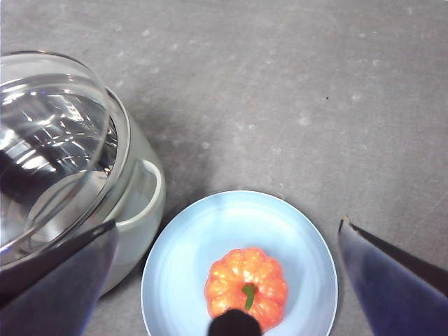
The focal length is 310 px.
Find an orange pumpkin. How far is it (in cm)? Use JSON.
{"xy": [246, 281], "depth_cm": 29.0}
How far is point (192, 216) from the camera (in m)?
0.38
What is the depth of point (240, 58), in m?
0.54
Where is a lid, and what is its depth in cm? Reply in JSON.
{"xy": [58, 136], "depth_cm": 39.0}
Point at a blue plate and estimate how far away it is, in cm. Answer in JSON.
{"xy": [222, 222], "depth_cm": 38.0}
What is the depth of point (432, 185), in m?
0.38
